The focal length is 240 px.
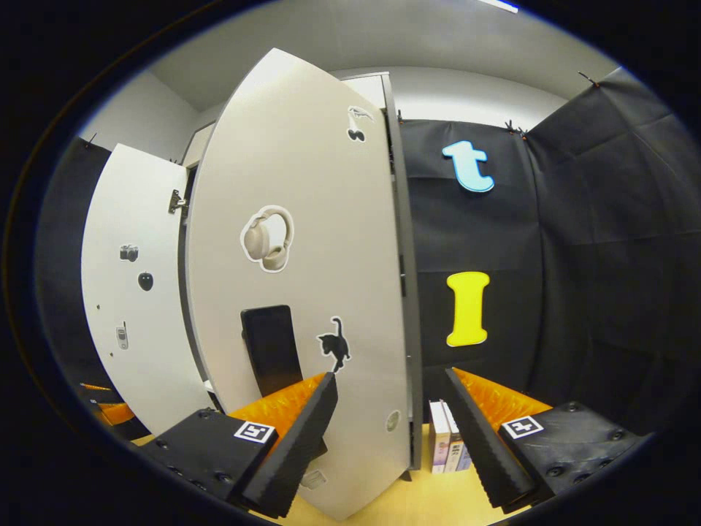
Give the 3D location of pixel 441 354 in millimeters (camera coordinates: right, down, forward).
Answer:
(317, 375, 729)

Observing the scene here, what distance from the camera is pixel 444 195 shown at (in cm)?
78.4

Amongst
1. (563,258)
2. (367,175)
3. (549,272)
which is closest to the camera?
(367,175)

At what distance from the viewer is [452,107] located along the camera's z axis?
2.857 feet

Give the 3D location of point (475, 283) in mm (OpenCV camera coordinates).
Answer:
(444, 81, 747)

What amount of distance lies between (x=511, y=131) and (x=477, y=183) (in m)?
0.499

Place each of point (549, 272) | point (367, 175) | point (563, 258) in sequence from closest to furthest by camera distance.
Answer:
point (367, 175) < point (563, 258) < point (549, 272)

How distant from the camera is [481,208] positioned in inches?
30.11

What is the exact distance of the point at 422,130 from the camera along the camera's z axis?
0.846 m

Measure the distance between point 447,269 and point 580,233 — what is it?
53.8 centimetres

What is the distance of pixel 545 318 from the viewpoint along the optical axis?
26.50 inches

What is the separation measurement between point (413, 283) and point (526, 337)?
803 millimetres

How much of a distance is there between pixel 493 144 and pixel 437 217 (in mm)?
548

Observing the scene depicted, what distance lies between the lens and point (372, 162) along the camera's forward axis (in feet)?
0.944

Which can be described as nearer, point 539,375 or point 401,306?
point 401,306

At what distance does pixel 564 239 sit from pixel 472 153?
552 millimetres

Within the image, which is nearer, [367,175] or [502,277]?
[367,175]

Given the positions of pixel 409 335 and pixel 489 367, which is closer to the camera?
pixel 409 335

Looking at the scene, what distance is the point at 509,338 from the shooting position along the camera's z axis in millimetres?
714

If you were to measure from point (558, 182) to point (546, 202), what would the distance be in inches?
4.75

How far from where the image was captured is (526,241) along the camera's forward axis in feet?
2.398

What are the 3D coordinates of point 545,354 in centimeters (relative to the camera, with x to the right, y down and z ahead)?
(78.6, 43.2, 63.3)

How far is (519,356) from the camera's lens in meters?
0.700
